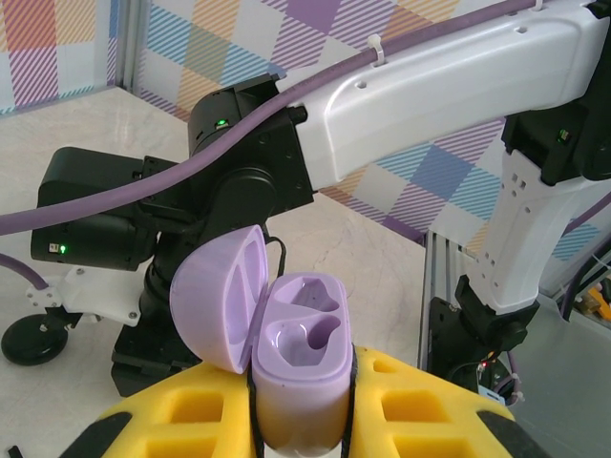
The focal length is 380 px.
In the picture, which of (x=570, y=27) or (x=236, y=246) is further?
(x=570, y=27)

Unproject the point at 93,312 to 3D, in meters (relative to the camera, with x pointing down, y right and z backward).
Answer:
(0.061, -0.154, -0.277)

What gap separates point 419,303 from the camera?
599 millimetres

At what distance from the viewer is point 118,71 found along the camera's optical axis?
80.1 cm

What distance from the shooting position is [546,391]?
0.550 meters

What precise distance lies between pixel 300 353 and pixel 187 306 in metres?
0.026

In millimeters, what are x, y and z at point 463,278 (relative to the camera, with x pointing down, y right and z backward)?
(61, 209, -478)

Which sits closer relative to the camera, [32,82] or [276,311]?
[276,311]

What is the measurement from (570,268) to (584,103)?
0.656 m

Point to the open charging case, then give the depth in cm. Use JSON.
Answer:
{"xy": [301, 334], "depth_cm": 7.9}

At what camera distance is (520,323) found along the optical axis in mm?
437

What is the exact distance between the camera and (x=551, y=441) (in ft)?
1.583

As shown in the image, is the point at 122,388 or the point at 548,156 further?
the point at 122,388

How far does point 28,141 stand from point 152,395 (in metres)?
0.630

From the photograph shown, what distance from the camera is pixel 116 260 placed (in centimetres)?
23.0

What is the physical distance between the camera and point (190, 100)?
2.693ft

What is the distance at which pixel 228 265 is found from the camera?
0.237 ft

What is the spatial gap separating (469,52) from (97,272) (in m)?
0.301
